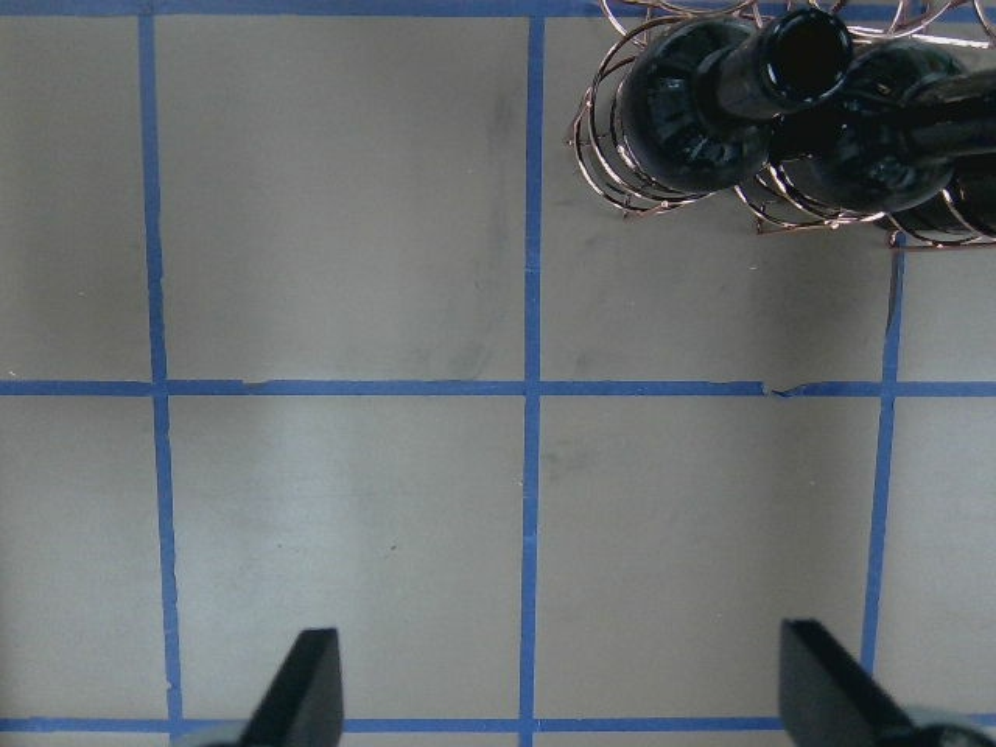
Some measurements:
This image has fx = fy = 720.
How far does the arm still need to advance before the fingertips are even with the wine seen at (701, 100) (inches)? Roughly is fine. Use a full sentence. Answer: Along the tool axis, the wine seen at (701, 100) sits beyond the tool tip by 5 inches.
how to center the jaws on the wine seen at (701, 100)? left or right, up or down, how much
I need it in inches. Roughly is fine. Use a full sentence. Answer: In its own frame, the gripper should go toward the wine seen at (701, 100) by 2 inches right and 6 inches up.
